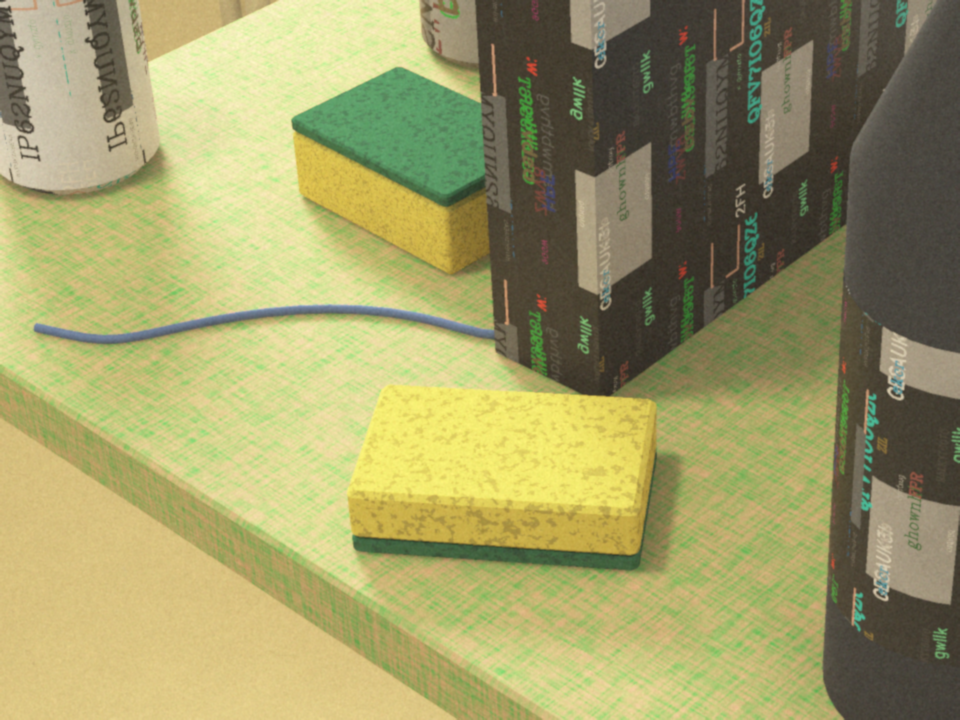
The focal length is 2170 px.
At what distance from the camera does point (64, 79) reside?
0.912m

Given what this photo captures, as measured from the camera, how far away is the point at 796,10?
2.649ft

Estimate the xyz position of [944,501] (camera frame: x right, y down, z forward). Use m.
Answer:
(0.127, 0.039, 0.595)

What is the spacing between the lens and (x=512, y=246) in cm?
79.8

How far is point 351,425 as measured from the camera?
0.804 m

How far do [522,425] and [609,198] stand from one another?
85 mm

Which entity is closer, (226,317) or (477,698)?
(477,698)

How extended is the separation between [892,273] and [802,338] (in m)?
0.269

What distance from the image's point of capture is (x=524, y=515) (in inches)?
28.42

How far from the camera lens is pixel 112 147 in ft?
3.080

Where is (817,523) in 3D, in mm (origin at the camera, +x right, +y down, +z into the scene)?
(116, 56, 744)

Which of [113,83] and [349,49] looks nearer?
[113,83]

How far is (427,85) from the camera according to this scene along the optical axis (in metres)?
0.934

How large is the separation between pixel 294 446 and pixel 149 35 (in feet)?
7.014

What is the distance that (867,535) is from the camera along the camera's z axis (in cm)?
62.0

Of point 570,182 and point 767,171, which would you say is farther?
point 767,171

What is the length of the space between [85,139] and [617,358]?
0.271 metres
